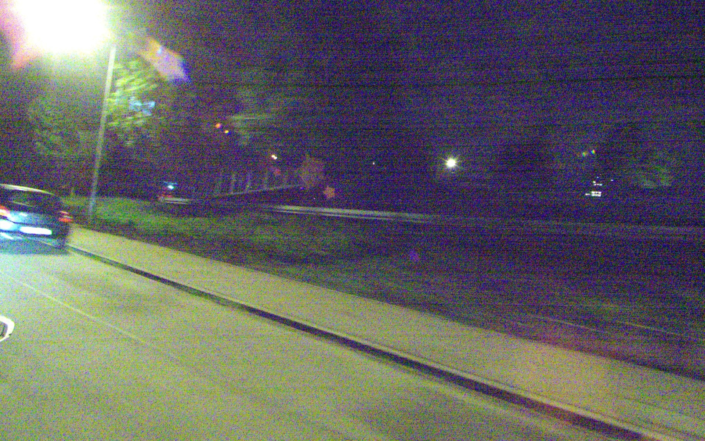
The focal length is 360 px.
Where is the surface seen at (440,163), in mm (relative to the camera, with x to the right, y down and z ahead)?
(6791, -5094, 28635)

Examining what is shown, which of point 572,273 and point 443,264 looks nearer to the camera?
point 572,273

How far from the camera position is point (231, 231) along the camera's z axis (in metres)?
12.8

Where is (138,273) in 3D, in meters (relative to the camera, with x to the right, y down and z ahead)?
(-4.71, 0.90, 7.91)

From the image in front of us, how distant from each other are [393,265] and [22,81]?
118ft

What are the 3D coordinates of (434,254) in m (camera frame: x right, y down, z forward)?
(2.18, 0.62, 9.81)

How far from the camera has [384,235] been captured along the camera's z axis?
11.3 meters

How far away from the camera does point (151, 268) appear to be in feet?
27.1

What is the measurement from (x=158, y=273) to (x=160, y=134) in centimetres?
1028

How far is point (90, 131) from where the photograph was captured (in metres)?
23.9

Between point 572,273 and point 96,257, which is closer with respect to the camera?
point 572,273

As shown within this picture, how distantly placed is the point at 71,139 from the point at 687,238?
30305 mm

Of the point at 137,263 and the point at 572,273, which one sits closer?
the point at 572,273

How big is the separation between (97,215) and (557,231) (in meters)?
19.8

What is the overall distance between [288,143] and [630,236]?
390 inches

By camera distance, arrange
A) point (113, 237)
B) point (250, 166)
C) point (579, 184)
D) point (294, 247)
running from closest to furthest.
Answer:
point (294, 247) < point (113, 237) < point (579, 184) < point (250, 166)

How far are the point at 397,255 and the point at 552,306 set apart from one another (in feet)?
14.2

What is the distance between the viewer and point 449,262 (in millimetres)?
9148

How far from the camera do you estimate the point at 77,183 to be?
1125 inches

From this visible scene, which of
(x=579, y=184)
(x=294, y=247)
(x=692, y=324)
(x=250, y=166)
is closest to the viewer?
(x=692, y=324)

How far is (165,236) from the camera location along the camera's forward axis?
13.5 m

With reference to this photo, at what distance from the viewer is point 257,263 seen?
10.3 meters

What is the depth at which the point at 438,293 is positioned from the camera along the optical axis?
25.3 ft
